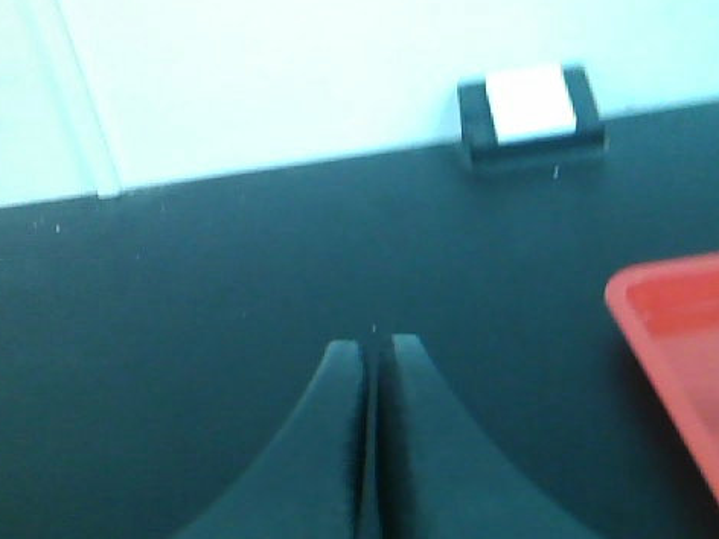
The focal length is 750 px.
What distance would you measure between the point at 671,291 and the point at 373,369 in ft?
0.738

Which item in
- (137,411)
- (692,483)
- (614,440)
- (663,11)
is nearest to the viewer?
(692,483)

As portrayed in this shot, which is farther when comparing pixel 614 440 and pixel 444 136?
pixel 444 136

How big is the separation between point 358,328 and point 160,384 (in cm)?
15.8

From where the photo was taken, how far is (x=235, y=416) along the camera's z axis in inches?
21.68

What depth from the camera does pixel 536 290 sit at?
61.5 centimetres

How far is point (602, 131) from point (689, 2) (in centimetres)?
18.4

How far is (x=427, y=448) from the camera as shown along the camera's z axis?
0.087 m

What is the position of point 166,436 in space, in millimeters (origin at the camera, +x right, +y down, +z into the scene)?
(-134, 115, 545)

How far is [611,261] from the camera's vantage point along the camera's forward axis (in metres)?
0.633

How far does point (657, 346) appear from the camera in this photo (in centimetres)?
53.1

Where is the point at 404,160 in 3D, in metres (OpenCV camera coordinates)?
(0.053, -0.127, 0.871)

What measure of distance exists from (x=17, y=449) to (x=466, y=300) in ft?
1.152

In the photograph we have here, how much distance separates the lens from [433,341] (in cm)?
58.2

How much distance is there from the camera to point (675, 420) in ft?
1.421

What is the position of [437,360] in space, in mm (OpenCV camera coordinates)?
(58, 66, 563)

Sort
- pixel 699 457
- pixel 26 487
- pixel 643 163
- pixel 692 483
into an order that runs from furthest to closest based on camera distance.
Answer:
pixel 643 163, pixel 26 487, pixel 692 483, pixel 699 457

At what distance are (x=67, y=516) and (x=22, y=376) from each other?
177mm

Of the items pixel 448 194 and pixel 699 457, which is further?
pixel 448 194

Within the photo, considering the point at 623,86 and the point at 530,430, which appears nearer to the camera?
the point at 530,430

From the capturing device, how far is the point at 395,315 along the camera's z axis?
0.618 meters

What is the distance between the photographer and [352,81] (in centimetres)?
86.3

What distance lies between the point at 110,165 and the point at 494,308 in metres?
0.535
